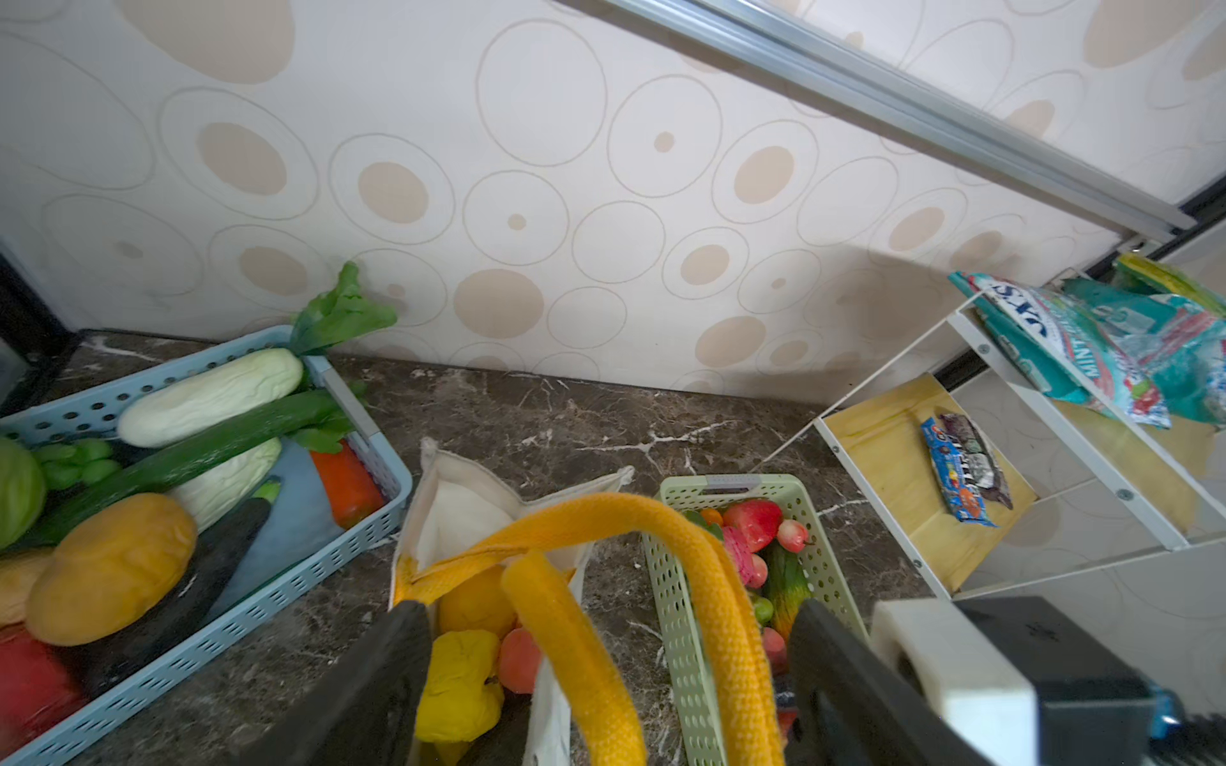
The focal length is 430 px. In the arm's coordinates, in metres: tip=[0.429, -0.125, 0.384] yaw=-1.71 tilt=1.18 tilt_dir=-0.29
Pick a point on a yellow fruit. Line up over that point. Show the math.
Yellow fruit: at (465, 683)
Going straight down, the gripper lands at: (468, 721)
Offset right in the image ~ -0.007 m
Offset up in the image ~ 0.019 m
Image right, in the arm's axes = (cos(yaw), sin(yaw)) = (cos(-1.71), sin(-1.71)) = (-0.139, -0.990)
Image up, in the arm's axes = (-sin(yaw), cos(yaw)) = (0.990, -0.139)
Move = offset right * image right + offset up * image up = -0.007 * (-0.139, -0.990) + 0.019 * (0.990, -0.139) = (0.020, 0.004) m
Target = tip + move = (0.429, -0.125) + (0.020, 0.004) = (0.449, -0.121) m
Distance to move = sqrt(0.020**2 + 0.004**2) = 0.02040 m
Lined up to begin with (within 0.02 m)? 0.02040 >= 0.02, so no
